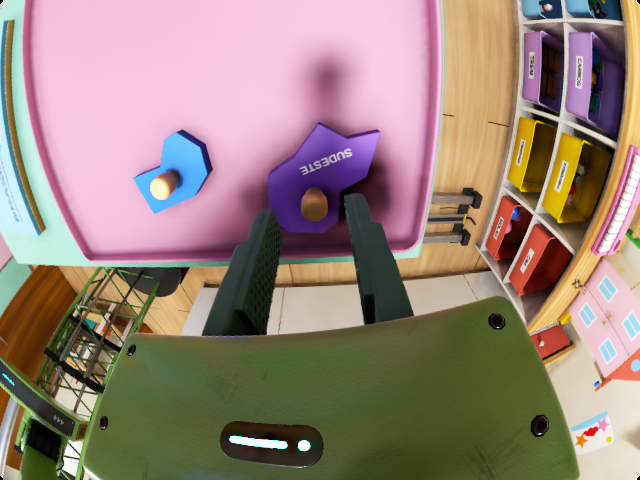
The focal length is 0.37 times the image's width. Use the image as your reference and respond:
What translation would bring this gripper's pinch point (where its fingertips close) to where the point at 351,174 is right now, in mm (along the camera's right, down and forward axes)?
(25, -23, 4)

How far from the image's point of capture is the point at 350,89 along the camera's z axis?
4.92 inches

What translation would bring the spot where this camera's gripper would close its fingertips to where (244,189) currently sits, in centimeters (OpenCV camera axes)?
(-5.0, -1.7, 2.0)

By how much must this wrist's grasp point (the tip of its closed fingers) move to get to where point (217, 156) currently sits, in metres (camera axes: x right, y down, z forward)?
(-0.067, -0.039, 0.004)

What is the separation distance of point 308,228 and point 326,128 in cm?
7.2

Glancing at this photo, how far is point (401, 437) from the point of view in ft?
0.090

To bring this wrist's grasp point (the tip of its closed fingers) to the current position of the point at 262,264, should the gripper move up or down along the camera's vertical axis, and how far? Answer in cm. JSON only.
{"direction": "down", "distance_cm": 3.0}

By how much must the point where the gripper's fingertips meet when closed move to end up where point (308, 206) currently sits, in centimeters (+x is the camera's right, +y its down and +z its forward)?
(-0.2, 0.0, -0.7)

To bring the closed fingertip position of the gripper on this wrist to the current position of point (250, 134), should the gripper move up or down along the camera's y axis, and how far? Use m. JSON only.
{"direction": "up", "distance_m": 0.049}

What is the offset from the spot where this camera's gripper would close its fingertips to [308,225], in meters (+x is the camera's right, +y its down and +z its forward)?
(-0.004, 0.009, 0.027)

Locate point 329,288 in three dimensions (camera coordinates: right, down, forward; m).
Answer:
(0.050, 0.255, 1.242)

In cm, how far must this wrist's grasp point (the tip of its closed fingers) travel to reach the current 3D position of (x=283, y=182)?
2.7

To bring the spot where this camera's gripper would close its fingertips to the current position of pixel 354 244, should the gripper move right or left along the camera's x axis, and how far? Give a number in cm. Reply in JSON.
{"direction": "right", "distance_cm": 1.8}

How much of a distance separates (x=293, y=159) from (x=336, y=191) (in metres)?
0.035

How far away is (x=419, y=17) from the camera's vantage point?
92 millimetres

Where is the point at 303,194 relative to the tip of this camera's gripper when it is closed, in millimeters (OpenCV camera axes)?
(-6, -11, 12)

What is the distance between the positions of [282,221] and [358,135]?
79mm

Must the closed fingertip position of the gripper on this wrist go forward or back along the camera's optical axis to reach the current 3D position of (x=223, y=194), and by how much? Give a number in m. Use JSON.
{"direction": "forward", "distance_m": 0.022}

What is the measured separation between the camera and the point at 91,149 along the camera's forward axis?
132 millimetres

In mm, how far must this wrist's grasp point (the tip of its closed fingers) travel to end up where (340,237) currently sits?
52
